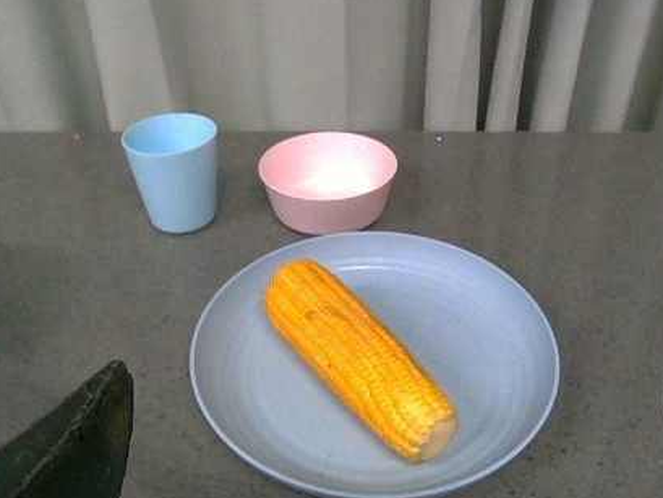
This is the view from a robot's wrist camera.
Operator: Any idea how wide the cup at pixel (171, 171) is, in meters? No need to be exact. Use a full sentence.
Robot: A gripper closing on the cup at pixel (171, 171) needs an opening of about 0.07 m.
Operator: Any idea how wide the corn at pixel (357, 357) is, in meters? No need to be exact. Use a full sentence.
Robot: A gripper closing on the corn at pixel (357, 357) needs an opening of about 0.05 m.
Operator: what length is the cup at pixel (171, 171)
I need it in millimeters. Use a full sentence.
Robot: Tip to tip, the cup at pixel (171, 171) measures about 102 mm.
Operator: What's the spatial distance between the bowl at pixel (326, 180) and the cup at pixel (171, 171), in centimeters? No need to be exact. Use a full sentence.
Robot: Between the bowl at pixel (326, 180) and the cup at pixel (171, 171), the distance is 15 cm.
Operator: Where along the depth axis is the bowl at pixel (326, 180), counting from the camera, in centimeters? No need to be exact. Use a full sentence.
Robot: The distance between the lens and the bowl at pixel (326, 180) is 60 cm.
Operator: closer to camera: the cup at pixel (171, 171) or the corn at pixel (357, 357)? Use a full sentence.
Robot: In the comparison between the cup at pixel (171, 171) and the corn at pixel (357, 357), the closer to the camera is the corn.
